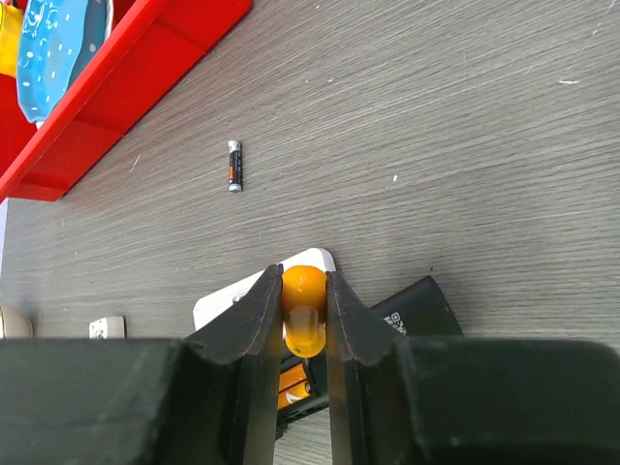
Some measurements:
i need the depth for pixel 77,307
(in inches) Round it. 18 in.
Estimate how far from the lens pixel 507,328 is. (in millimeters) 184 mm.
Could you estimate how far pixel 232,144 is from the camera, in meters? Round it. 0.31 m.
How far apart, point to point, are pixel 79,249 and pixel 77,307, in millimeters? 71 mm.
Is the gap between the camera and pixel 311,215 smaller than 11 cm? No.
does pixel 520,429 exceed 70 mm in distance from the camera No.
